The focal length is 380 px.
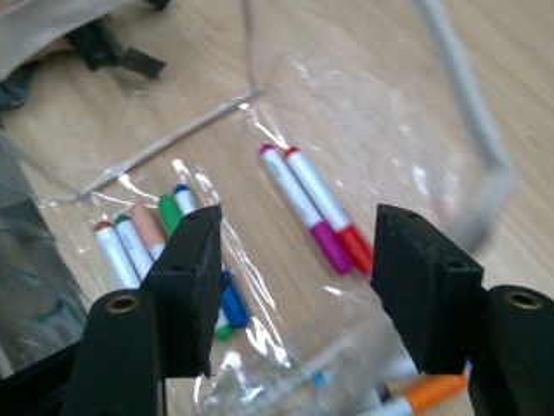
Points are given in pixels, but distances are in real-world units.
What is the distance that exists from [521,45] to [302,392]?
39.8 cm

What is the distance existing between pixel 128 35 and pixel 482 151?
416 mm

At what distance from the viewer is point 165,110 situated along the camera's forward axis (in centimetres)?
37.7

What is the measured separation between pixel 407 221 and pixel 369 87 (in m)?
0.318

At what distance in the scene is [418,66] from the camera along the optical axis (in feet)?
1.264

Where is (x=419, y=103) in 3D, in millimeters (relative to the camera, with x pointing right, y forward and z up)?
(139, 371, 102)

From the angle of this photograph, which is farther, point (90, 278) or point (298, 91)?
point (298, 91)

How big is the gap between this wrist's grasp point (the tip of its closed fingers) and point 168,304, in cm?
5.1

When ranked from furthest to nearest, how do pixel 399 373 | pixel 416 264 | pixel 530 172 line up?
pixel 530 172
pixel 399 373
pixel 416 264

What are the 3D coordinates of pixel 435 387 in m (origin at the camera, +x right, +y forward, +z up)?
(0.113, 0.271, -0.128)

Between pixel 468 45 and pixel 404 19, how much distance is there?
0.072 metres

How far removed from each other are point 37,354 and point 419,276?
0.341 meters

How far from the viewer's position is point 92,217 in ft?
1.112

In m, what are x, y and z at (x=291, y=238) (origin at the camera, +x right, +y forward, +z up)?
(0.012, 0.327, -0.026)

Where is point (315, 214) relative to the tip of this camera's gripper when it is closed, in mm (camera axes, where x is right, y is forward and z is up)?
(27, 206, 1)

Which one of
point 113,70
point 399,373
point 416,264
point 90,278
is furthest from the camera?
point 113,70

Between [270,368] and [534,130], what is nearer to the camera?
[270,368]

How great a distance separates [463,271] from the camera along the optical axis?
0.230ft

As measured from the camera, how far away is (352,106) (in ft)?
1.219

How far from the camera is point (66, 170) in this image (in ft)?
1.170

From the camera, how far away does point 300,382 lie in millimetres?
283

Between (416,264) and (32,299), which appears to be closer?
(416,264)

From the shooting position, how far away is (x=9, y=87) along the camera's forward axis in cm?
37.9

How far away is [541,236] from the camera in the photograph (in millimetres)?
322

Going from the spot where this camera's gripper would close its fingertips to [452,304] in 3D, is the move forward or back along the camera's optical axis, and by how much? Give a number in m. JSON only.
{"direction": "back", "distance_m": 0.040}

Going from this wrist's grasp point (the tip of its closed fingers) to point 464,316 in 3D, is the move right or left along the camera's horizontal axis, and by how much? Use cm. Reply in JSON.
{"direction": "right", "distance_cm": 3.1}

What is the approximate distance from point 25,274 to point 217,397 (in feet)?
0.756
